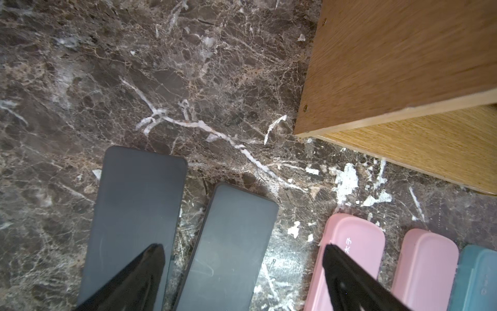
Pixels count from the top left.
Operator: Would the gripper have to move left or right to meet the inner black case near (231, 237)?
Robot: Left
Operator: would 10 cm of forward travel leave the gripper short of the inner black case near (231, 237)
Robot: No
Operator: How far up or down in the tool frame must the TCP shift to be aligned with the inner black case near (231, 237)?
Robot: Down 5.3 cm
